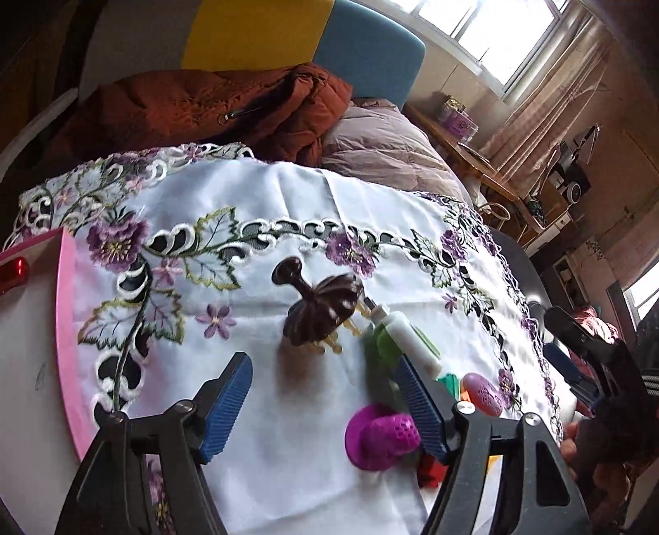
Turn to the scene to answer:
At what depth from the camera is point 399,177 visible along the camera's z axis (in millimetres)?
475

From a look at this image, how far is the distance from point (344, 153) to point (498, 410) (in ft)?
1.65

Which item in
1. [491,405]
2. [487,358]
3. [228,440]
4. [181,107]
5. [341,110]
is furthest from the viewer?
[341,110]

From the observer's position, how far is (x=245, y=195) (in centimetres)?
24.7

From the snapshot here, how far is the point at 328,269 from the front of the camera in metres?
0.24

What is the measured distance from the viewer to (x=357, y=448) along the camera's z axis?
15.0cm

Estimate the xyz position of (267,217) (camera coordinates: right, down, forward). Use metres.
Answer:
(-0.061, -0.050, 0.242)

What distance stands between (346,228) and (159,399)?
23.9cm

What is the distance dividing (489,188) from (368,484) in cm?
136.0

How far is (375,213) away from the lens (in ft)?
1.07

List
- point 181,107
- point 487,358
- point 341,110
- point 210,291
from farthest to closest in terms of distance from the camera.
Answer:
point 341,110 → point 181,107 → point 487,358 → point 210,291

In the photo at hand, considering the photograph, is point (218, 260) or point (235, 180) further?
point (235, 180)

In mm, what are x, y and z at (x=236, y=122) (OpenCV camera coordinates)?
(-178, -288, 416)

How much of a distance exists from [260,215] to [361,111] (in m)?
0.53

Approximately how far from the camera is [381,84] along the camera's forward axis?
0.68 meters

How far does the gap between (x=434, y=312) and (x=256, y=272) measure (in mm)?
196

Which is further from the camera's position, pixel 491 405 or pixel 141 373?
pixel 491 405

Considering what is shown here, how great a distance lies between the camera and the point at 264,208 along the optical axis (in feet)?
0.82

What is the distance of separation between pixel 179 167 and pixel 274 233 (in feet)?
0.47

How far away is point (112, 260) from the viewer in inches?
5.95

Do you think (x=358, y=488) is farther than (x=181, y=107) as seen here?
No

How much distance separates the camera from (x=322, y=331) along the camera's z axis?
0.15 meters

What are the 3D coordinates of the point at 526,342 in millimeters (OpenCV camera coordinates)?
(348, 122, 332)
